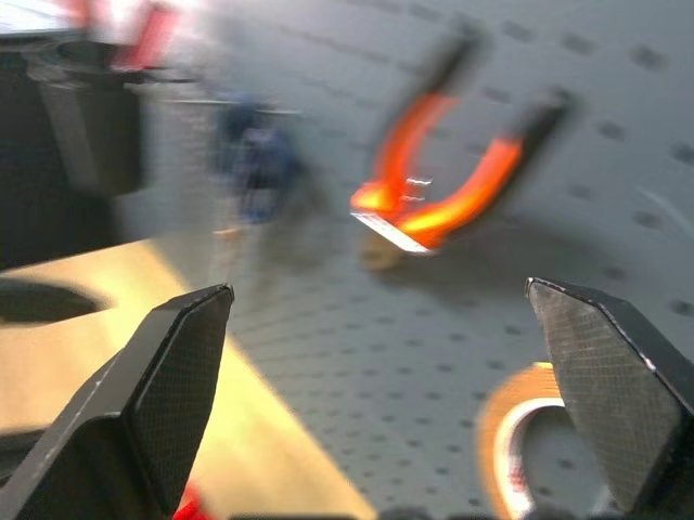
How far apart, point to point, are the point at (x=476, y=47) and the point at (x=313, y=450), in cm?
Roughly 34.3 cm.
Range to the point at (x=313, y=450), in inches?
Approximately 15.1 in.
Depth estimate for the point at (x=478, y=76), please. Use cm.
It's about 17.7 cm away.
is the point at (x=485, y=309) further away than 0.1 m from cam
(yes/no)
Yes.
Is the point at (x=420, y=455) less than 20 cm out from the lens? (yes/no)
No.
